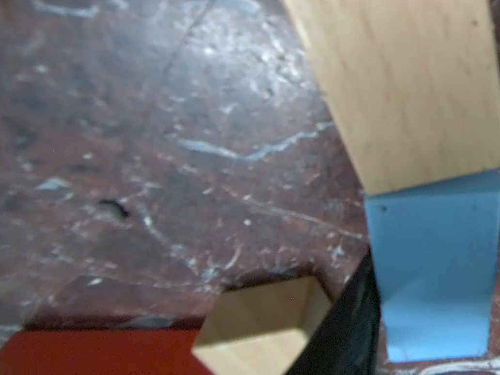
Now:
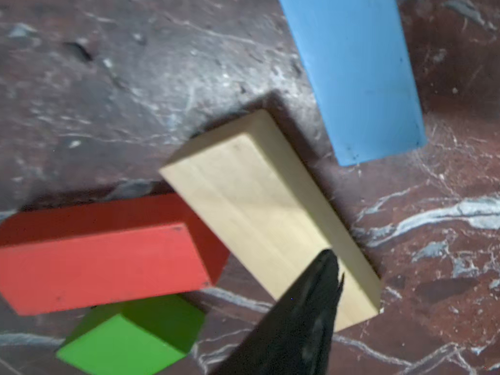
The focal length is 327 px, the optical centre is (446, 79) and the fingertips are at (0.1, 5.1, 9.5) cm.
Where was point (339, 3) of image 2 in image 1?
[437, 248]
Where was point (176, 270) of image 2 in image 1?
out of view
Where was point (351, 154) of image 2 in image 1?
[404, 354]
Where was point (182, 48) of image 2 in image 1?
[235, 218]
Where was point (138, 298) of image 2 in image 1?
out of view
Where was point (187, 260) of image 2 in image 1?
out of view
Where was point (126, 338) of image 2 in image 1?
out of view
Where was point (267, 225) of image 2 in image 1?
out of view
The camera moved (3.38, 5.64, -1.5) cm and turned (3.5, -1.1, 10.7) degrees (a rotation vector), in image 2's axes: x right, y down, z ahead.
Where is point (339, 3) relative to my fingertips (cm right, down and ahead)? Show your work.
Match in image 1: (437, 248)
Lens distortion: small
Without the rotation = (437, 248) rotated by (-3.5, 1.1, -10.7) degrees = (478, 272)
Parallax in y = 272 - 3 = 269 px
Pixels from centre = 272 - 79 = 193 px
Depth = (focal length * move down - pixels from centre * move ahead) / parallax = (327 * 5.64 - 193 * (-1.5)) / 269 = (1844.28 - (-289.5)) / 269 = 2133.78 / 269 = 7.9 cm
Right of the camera = (x - centre x) * depth / focal length = (339 - 446) * 7.9 / 327 = -2.6 cm
Down from the camera = (y - centre y) * depth / focal length = (3 - 79) * 7.9 / 327 = -1.8 cm
From the fingertips = (right, down, depth) - fingertips = (-2.6, -1.8, 7.9) - (0.1, 5.1, 9.5) = (-2.7, -6.9, -1.6) cm
Between the fingers? no
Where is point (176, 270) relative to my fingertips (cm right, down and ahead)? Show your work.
Match in image 1: out of view, so can't triangulate
Depth ~ 11.1 cm
Right of the camera ~ -9.2 cm
Down from the camera ~ 6.1 cm
From the fingertips = (right, down, depth) - fingertips = (-9.2, 6.1, 11.1) - (0.1, 5.1, 9.5) = (-9.3, 1.0, 1.6) cm
Between the fingers? no
